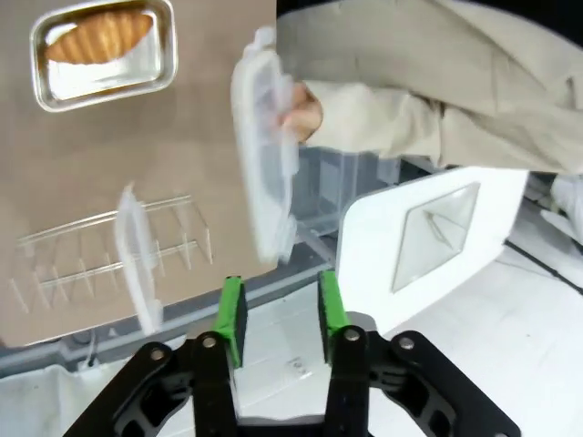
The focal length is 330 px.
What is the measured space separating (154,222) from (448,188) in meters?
0.81

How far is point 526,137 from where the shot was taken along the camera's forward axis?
0.35m

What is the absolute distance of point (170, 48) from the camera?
378 mm

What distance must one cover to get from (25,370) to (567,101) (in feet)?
8.10

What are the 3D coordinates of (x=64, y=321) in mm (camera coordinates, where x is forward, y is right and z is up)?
(472, -411, -175)

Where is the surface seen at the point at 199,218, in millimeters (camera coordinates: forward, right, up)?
(533, -159, 10)

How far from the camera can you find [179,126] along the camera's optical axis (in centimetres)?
45.4

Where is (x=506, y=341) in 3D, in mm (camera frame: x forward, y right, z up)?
(1496, 1170, -654)

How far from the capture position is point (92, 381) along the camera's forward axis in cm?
141.3

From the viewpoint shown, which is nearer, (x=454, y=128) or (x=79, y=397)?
(x=454, y=128)

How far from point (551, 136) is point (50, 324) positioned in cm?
83.3

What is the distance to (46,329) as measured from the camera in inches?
18.08

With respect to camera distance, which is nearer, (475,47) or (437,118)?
(475,47)

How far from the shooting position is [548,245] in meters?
2.14

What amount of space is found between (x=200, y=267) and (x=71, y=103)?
0.35m

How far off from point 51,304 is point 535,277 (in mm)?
2541

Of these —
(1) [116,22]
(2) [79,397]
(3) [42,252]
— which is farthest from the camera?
(2) [79,397]

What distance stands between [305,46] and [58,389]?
197.9cm

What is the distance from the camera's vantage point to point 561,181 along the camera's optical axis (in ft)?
6.70

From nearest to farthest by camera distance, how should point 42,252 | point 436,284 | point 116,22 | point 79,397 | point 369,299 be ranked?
point 116,22
point 42,252
point 369,299
point 436,284
point 79,397

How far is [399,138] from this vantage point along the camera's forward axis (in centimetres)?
41.8

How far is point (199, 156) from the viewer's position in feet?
1.60

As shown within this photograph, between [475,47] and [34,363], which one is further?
[34,363]
